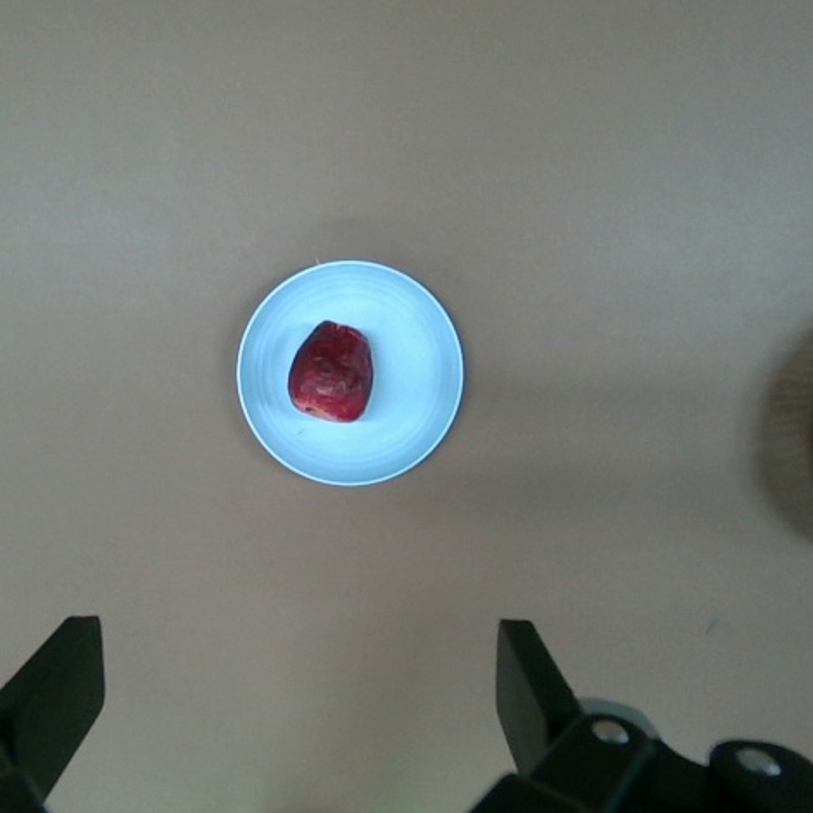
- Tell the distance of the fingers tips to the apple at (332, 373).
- About 37.0 cm.
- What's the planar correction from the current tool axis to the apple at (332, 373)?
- 0.2 cm to the right, 5.6 cm up.
